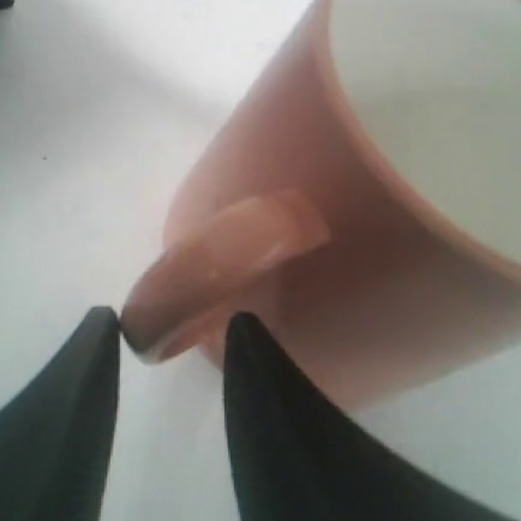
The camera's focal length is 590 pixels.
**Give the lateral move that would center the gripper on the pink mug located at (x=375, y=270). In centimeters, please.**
3.4 centimeters right or so.

